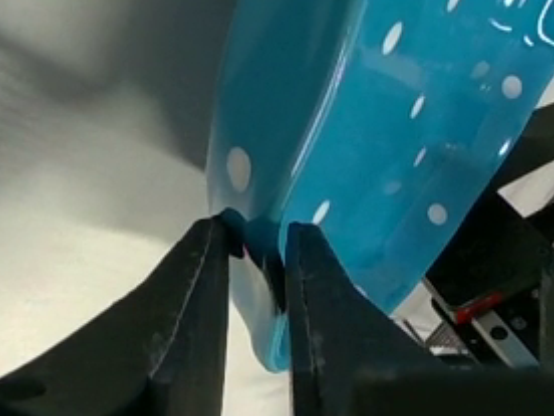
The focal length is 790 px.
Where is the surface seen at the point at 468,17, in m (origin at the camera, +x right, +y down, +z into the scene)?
(0.055, -0.054, 0.219)

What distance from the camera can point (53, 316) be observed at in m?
0.205

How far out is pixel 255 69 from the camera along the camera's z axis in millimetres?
130

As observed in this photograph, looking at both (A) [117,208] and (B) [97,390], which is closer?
(B) [97,390]

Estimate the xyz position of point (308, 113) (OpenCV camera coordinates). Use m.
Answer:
(0.005, -0.015, 0.125)

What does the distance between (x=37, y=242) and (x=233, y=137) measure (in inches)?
2.52

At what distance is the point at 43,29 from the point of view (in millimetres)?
134

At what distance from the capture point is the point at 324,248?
0.410ft

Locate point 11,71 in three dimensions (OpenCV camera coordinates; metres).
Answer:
(-0.046, -0.024, 0.135)

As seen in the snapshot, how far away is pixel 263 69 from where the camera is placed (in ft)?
0.421

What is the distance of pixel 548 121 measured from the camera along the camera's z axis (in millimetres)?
323

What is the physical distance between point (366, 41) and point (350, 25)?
2.78 inches

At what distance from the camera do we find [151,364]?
3.20 inches

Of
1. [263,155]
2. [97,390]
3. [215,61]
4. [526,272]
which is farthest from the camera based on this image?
[526,272]

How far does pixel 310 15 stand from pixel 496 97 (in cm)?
14.9

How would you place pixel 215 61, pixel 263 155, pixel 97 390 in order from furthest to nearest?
pixel 215 61 → pixel 263 155 → pixel 97 390

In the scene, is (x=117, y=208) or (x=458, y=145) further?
(x=458, y=145)

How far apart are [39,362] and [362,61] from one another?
12.7cm

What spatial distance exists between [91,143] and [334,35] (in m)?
0.069

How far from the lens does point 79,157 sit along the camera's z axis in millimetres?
166

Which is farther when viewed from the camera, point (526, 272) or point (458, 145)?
point (526, 272)

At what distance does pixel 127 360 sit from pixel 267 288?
64 mm

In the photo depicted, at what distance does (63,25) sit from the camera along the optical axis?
0.447 feet
